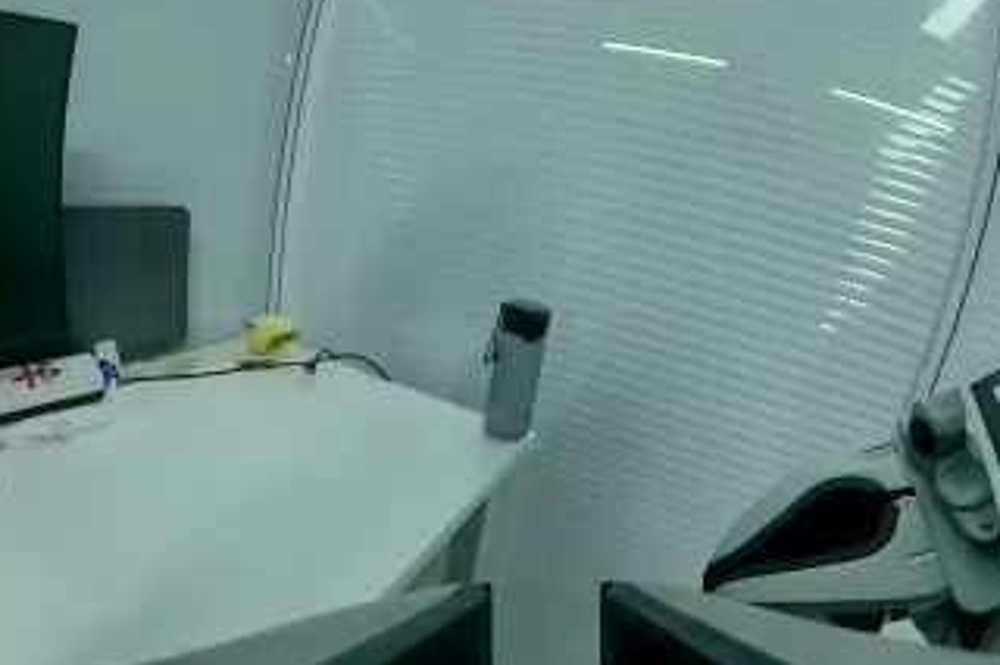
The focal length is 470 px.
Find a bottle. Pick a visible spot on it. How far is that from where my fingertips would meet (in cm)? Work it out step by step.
Where the fingertips would meet: at (594, 571), depth ≈ 11.0 cm
Bottle: at (520, 332), depth ≈ 63.9 cm
Forward = object depth − fingertip depth = 63.9 − 11.0 = 52.9 cm
Right of the fingertips ≈ -6.6 cm
Down from the fingertips ≈ -8.5 cm
Distance = √(forward² + right² + down²) = √(52.9² + (-6.6)² + (-8.5)²) = 54.0 cm
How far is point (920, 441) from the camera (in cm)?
17.5
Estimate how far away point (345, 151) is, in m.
0.793
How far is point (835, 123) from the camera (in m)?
0.573
